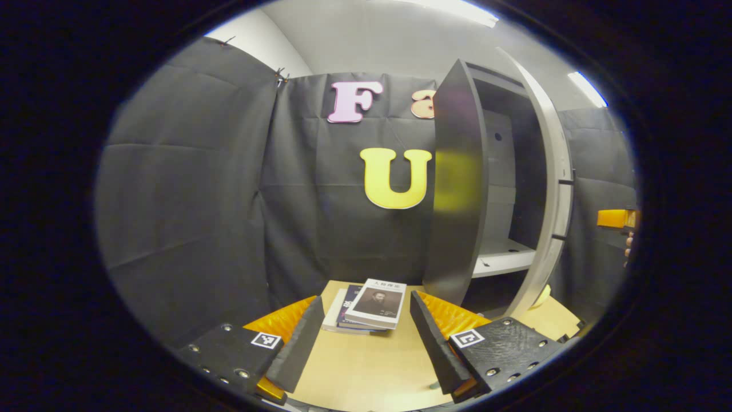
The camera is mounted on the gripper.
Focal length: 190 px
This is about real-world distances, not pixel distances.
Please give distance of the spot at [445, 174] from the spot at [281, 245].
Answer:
about 83.4cm
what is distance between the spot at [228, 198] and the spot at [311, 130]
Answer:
about 56.3cm
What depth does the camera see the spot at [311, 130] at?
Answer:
about 85.0cm
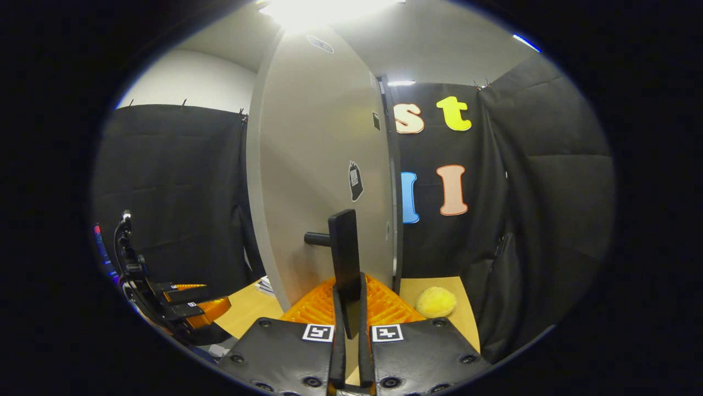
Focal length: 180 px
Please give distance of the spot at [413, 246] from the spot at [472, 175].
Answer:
about 57.3cm
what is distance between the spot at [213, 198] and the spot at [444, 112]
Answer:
about 169.0cm
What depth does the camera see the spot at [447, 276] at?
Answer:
about 89.2cm
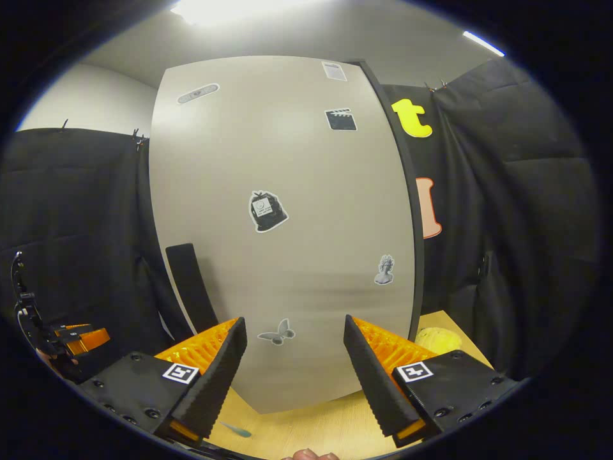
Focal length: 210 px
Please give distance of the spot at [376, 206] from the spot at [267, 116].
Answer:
about 23.8cm
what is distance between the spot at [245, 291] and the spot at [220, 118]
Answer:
about 32.9cm
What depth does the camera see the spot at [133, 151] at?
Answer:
about 74.8cm
